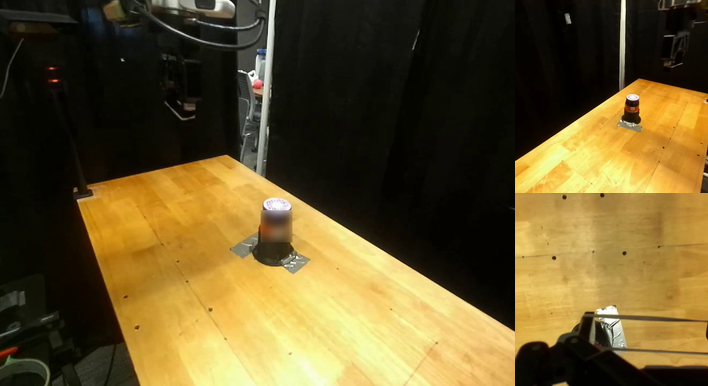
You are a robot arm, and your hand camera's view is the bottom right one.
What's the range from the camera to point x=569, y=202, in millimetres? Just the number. 444
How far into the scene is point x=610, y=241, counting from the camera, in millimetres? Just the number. 465
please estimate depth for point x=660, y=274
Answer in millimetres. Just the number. 484
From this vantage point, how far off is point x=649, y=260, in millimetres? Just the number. 476
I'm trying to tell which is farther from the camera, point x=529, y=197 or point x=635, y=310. point x=635, y=310
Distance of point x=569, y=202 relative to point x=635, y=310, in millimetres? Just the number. 281
